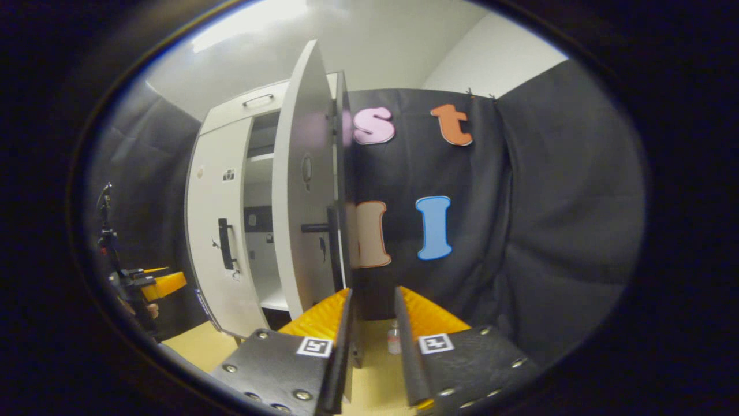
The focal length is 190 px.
Query: Estimate depth: the spot at pixel (467, 132). [centimetres]
Result: 83.0
Query: Camera-to-spot at pixel (275, 120) range in centimetres?
Result: 44.6
Query: Which is further off, the spot at pixel (447, 146) or the spot at pixel (231, 137)?
Result: spot at pixel (447, 146)
Query: I want to know how far the spot at pixel (447, 146) is from the spot at pixel (231, 137). [centimetres]
Result: 90.7
